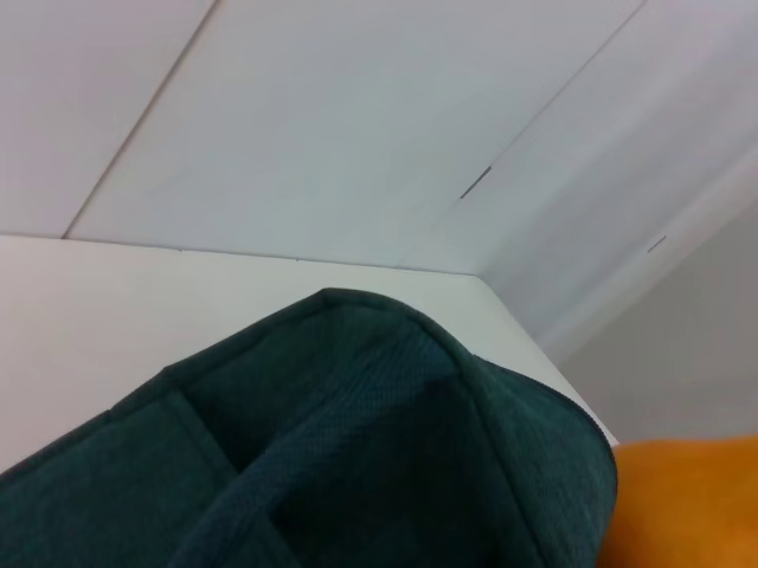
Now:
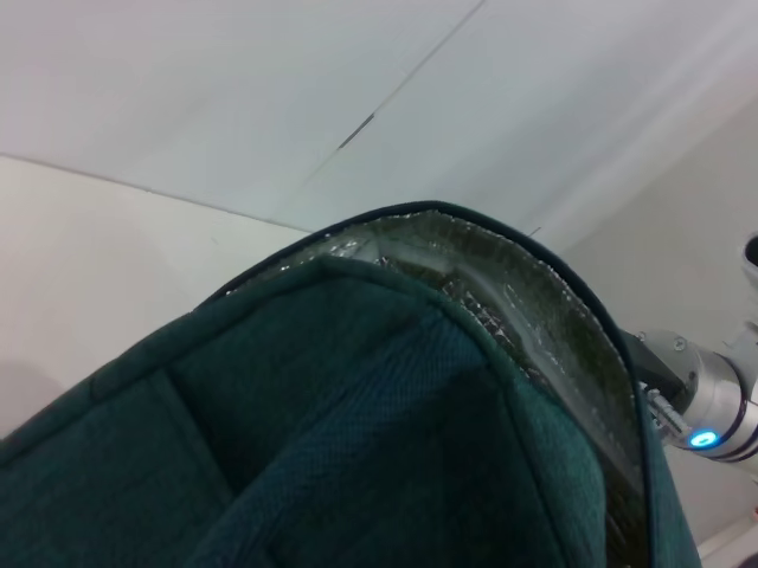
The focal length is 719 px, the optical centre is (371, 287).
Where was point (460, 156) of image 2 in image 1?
[575, 187]
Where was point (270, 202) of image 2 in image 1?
[398, 252]
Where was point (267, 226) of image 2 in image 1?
[395, 272]
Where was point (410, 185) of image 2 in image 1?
[527, 218]
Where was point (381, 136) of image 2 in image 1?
[498, 183]
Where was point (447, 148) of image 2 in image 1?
[562, 182]
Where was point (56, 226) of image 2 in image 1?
[230, 306]
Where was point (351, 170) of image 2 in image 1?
[470, 215]
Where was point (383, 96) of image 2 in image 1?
[498, 150]
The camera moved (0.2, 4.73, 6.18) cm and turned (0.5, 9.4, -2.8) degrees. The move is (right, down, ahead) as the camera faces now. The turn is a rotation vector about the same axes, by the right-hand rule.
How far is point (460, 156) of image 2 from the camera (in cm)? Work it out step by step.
In image 1: (575, 187)
Lens distortion: small
With the camera's turn undone = (575, 187) rotated by (-0.5, -9.4, 2.8) degrees = (456, 203)
Disparity in y = 203 − 156 = 47 px
Pixels from centre = 203 − 287 = -84 px
Depth = (focal length × move down − pixels from centre × move ahead) ÷ disparity = (719 × 4.73 − (-84) × 6.18) ÷ 47 = (3400.87 − (-519.12)) ÷ 47 = 3919.99 ÷ 47 = 83.4 cm
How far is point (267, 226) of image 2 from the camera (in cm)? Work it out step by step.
In image 1: (395, 272)
Lens distortion: small
With the camera's turn undone = (395, 272) rotated by (-0.5, -9.4, 2.8) degrees = (277, 276)
Disparity in y = 276 − 226 = 50 px
Pixels from centre = 276 − 287 = -11 px
Depth = (focal length × move down − pixels from centre × move ahead) ÷ disparity = (719 × 4.73 − (-11) × 6.18) ÷ 50 = (3400.87 − (-67.98)) ÷ 50 = 3468.85 ÷ 50 = 69.4 cm
